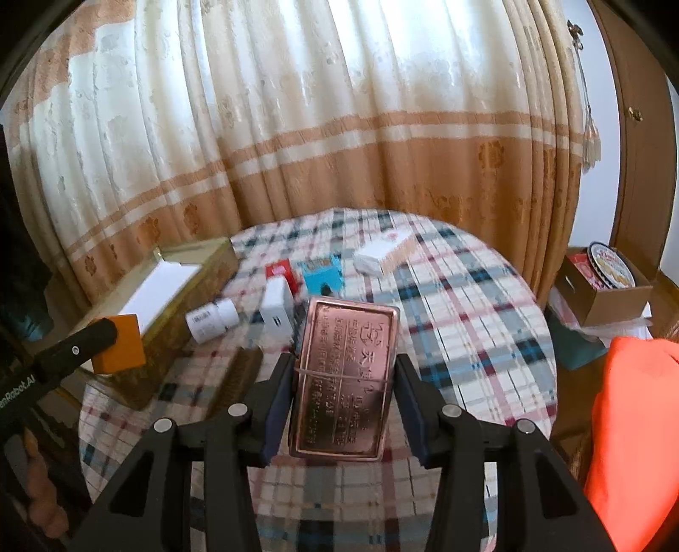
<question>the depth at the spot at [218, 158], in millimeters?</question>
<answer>478 millimetres</answer>
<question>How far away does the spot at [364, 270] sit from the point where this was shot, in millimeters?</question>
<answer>303 millimetres</answer>
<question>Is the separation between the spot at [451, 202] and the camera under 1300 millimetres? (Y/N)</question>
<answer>Y</answer>
